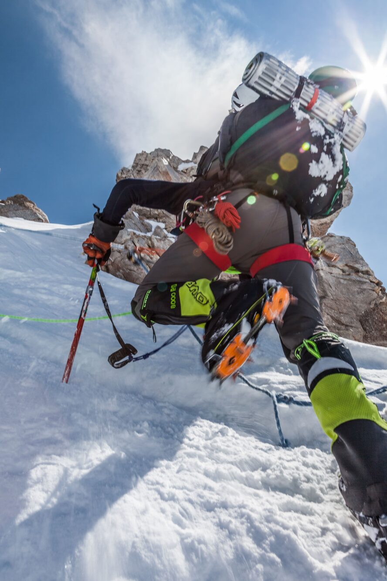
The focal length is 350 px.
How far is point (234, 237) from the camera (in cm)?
107.6
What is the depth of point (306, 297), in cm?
97.5
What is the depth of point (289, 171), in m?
1.058
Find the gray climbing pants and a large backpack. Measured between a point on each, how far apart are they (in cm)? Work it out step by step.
Gray climbing pants: pixel (243, 256), depth ≈ 113.5 cm
Large backpack: pixel (280, 156), depth ≈ 104.7 cm
Difference in the image plane ≈ 31.0 cm
Depth difference = 113.5 − 104.7 = 8.8 cm
Straight-line distance = √(difference in the image plane² + depth difference²) = √(31.0² + 8.8²) = 32.2 cm
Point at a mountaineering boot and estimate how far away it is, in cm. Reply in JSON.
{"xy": [231, 322], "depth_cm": 92.2}
